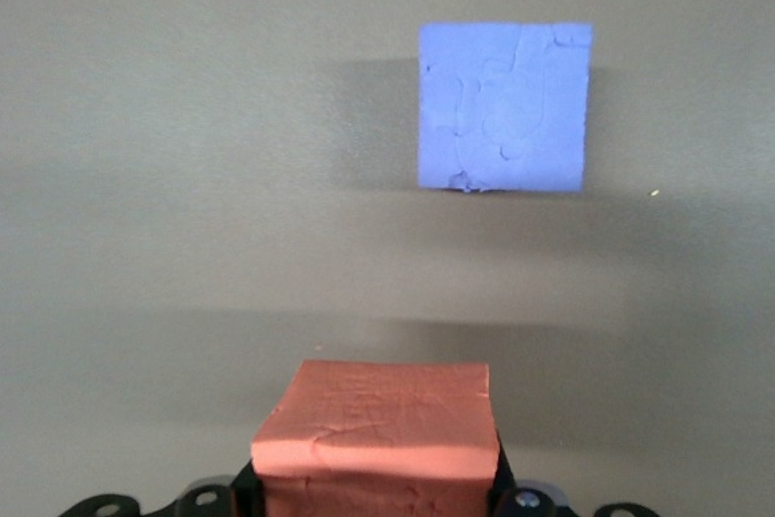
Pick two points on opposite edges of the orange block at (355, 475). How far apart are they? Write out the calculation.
Real size ≈ 5.7 cm
Endpoints: (259, 475), (493, 475)
Size in pixels = 493 - 259 = 234 px
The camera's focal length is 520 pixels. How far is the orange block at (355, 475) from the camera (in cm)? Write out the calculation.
Distance = focal length × real size / size in pixels = 520 × 5.7 / 234 = 12.7 cm
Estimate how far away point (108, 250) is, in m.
0.263
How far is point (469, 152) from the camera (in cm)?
19.0
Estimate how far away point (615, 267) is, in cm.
25.4
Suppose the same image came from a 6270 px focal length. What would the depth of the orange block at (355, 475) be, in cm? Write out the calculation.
Distance = focal length × real size / size in pixels = 6270 × 5.7 / 234 = 152.7 cm
